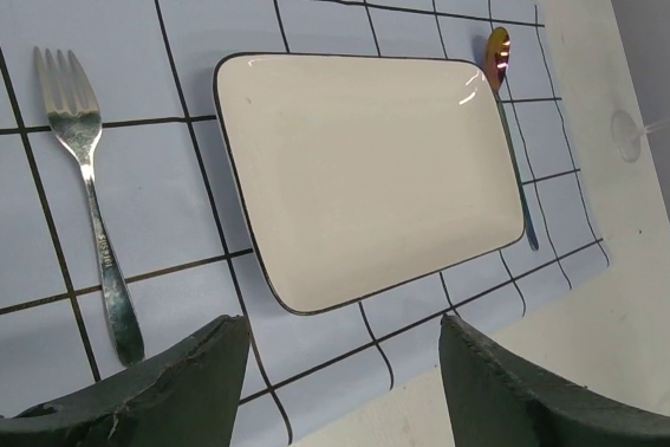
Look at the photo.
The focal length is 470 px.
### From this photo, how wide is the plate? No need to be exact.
15 centimetres.

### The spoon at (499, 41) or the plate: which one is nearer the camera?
The plate.

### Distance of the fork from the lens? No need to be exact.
23 centimetres.

